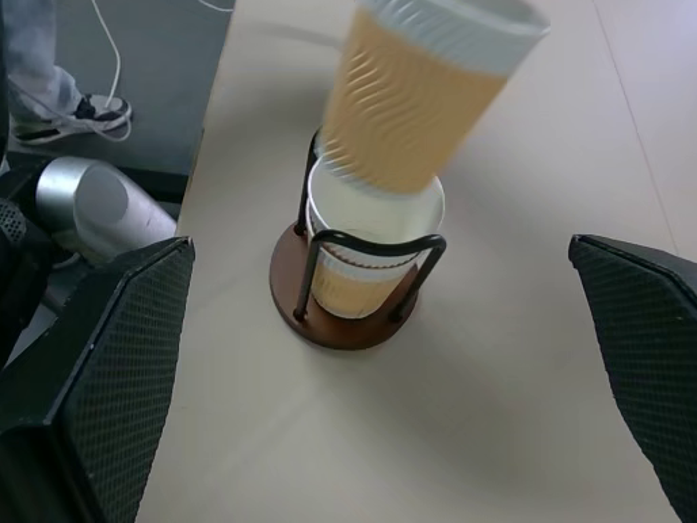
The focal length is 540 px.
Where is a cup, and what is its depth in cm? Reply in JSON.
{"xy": [437, 42], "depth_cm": 17.3}
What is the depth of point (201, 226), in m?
0.375
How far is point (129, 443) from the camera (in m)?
0.070
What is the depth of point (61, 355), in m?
0.063
